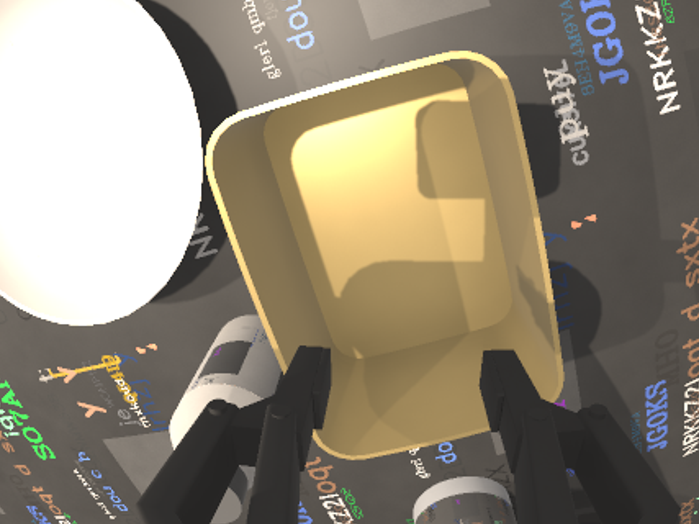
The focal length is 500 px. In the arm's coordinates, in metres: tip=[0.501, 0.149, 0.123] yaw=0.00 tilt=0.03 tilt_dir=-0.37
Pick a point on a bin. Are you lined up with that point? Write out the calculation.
Bin: at (393, 244)
Spot straight below the gripper: (394, 245)
Offset right in the picture ≈ -0.001 m
Offset up in the picture ≈ 0.000 m
Picture right, in the arm's axes = (cos(yaw), sin(yaw)) = (cos(0.00), sin(0.00)) = (1.000, 0.000)
Picture up, in the arm's axes = (-sin(yaw), cos(yaw)) = (0.000, 1.000)
Move = offset right × picture right + offset up × picture up = -0.001 × (1.000, 0.000) + 0.000 × (0.000, 1.000) = (-0.001, 0.000) m
Goal = tip + move = (0.501, 0.149) + (-0.001, 0.000) = (0.500, 0.149) m
Distance to move = √((-0.001)² + 0.000²) = 0.001 m
Lined up (within 0.02 m)? 0.001 < 0.02, so yes
